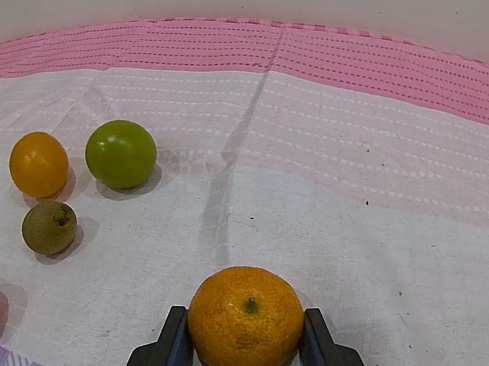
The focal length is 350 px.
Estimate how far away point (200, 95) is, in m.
0.24
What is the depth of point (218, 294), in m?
0.11
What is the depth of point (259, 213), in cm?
16.4
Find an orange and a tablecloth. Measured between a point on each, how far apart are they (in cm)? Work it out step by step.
Orange: at (245, 321), depth ≈ 10.1 cm
Tablecloth: at (415, 214), depth ≈ 16.6 cm
Gap across the image ≈ 9.6 cm
Depth gap = 16.6 - 10.1 = 6.5 cm
Distance = √(gap across the image² + depth gap²) = √(9.6² + 6.5²) = 11.6 cm
